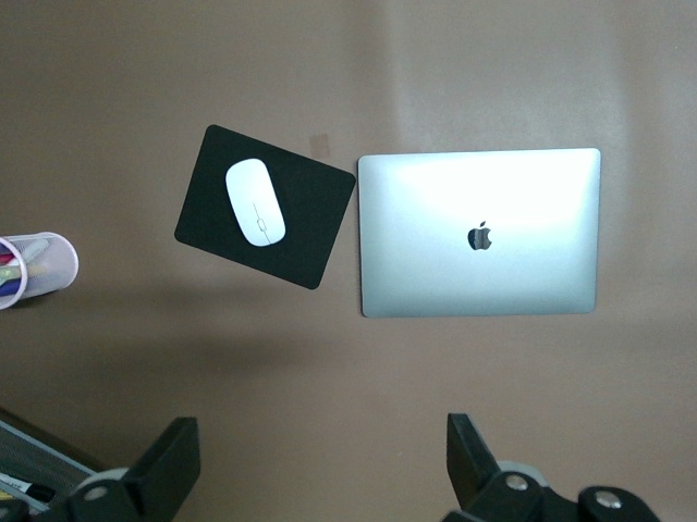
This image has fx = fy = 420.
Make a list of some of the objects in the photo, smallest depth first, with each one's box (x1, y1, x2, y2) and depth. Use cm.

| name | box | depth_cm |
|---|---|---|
| marker pen | [0, 279, 21, 297] | 47.9 |
| white mesh pen holder | [0, 232, 78, 310] | 50.6 |
| white computer mouse | [225, 159, 285, 247] | 53.2 |
| silver laptop | [358, 149, 601, 318] | 53.8 |
| black mouse pad | [174, 125, 356, 289] | 54.9 |
| marker pen | [0, 473, 56, 504] | 57.2 |

